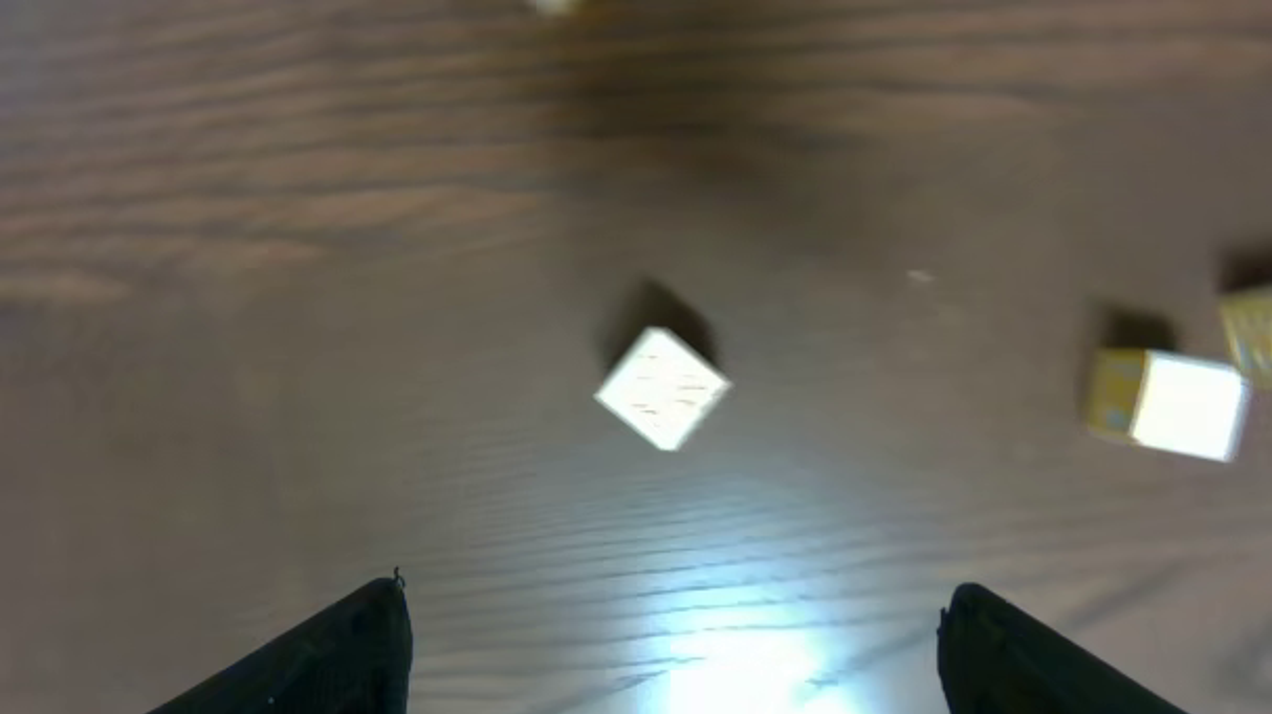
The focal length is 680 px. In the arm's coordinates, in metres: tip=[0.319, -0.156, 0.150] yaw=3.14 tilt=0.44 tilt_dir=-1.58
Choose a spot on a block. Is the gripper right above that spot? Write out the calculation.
Block: pixel (663, 388)
Where the gripper would land: (671, 460)
Offset right in the image: about -0.003 m
Offset up in the image: about 0.028 m
Image right, in the arm's axes = (cos(yaw), sin(yaw)) = (cos(3.14), sin(3.14)) = (-1.000, 0.002)
Image up, in the arm's axes = (-sin(yaw), cos(yaw)) = (-0.002, -1.000)
Move = offset right * image right + offset up * image up = -0.003 * (-1.000, 0.002) + 0.028 * (-0.002, -1.000) = (0.003, -0.028) m
Target = tip + move = (0.319, -0.156) + (0.003, -0.028) = (0.322, -0.184) m
Distance to move = sqrt(0.003^2 + (-0.028)^2) = 0.028 m
Lined up (within 0.02 m)? 0.028 >= 0.02, so no
